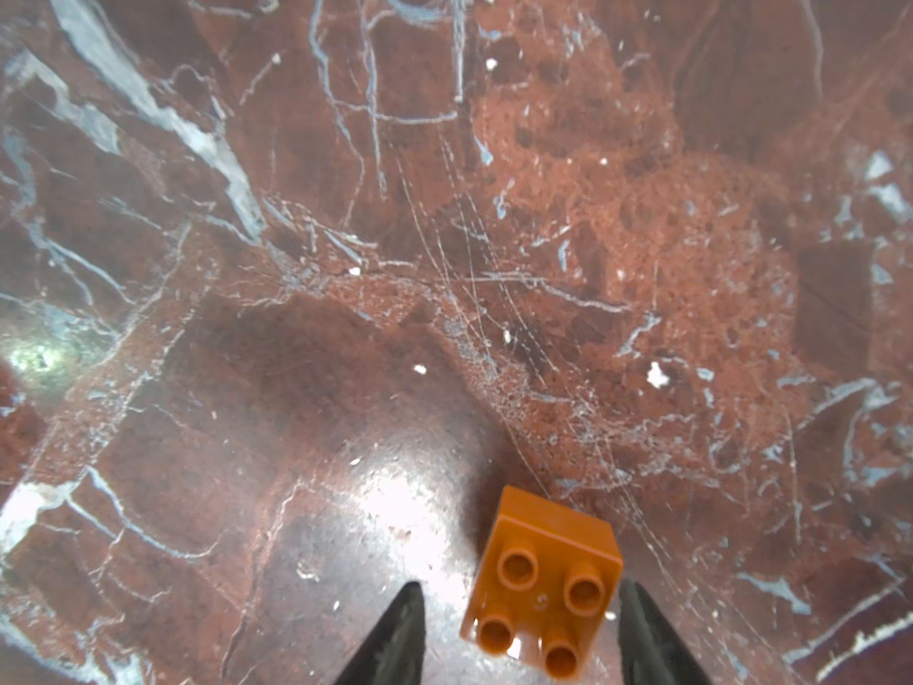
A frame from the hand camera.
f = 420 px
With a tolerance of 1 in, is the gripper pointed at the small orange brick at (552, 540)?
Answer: yes
